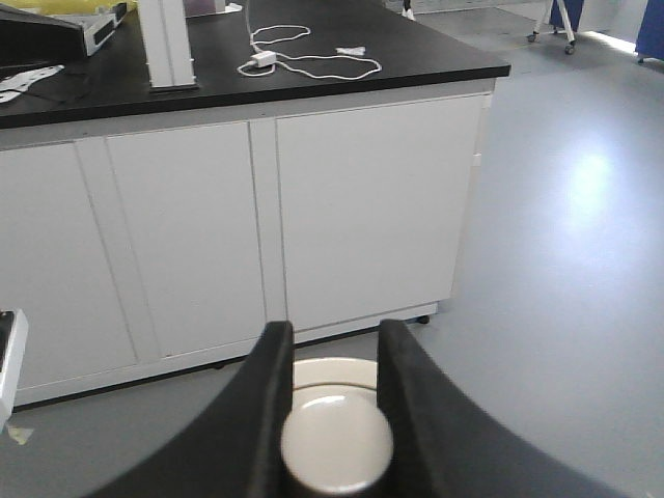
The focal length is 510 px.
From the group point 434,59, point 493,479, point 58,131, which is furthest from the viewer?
point 434,59

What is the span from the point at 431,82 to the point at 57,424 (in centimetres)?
119.1

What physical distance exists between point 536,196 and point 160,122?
173.4cm

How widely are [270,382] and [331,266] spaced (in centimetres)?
126.2

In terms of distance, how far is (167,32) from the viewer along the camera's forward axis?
0.997 m

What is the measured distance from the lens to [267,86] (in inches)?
41.77

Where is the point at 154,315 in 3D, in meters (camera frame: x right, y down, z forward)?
(-0.444, 0.206, 1.275)

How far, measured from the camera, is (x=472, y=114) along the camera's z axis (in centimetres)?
122.1

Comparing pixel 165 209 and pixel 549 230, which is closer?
pixel 165 209

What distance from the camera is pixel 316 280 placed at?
135.8 centimetres

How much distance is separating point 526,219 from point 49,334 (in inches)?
67.51

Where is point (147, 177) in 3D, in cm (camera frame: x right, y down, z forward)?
(-39.0, -11.4, 108.3)

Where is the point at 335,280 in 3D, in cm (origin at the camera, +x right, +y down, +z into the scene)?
(0.3, 12.9, 137.6)

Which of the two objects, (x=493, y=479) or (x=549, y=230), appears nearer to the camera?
(x=493, y=479)

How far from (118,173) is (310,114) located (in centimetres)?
41.6

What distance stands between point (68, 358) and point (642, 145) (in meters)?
2.783

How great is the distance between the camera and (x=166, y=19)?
0.984 m

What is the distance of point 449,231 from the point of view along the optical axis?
1395 millimetres

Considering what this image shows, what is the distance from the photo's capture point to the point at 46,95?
0.996m

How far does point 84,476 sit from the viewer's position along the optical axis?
114.1 centimetres

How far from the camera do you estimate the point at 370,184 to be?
1241mm

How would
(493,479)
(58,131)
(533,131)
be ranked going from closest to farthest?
1. (493,479)
2. (58,131)
3. (533,131)

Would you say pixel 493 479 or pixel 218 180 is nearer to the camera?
pixel 493 479
